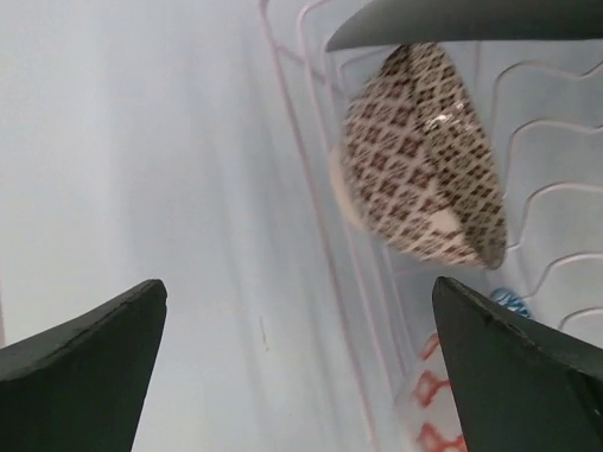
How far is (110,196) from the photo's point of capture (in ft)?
1.259

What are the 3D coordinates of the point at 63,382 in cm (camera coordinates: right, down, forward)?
(-4.4, 2.9, 8.5)

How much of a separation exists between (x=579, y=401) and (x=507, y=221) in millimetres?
235

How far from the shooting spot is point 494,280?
286mm

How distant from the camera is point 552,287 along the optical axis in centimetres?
27.7

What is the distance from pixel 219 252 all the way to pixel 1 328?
23.5 cm

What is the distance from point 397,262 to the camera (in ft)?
1.006

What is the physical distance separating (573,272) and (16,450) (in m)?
0.290

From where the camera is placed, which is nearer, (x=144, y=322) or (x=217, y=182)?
(x=144, y=322)

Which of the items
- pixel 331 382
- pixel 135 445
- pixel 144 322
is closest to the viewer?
pixel 144 322

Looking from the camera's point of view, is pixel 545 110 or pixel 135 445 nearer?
pixel 545 110

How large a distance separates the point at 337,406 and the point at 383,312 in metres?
0.074

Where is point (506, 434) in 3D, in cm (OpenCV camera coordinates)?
(4.2, 4.3, 9.4)

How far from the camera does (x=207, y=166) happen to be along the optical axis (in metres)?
0.356

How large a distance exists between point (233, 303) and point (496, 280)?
18.4 centimetres

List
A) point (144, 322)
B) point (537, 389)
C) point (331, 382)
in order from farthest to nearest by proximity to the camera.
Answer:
point (331, 382) > point (144, 322) > point (537, 389)

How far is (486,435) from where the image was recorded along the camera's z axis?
105mm

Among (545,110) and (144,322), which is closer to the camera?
(144,322)

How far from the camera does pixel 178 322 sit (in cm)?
36.1

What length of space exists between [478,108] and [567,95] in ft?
0.166

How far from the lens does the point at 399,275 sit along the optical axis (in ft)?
1.005

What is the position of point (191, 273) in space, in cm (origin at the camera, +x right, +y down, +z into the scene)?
(-8.5, 3.7, 35.8)

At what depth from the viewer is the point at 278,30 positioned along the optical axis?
341 mm
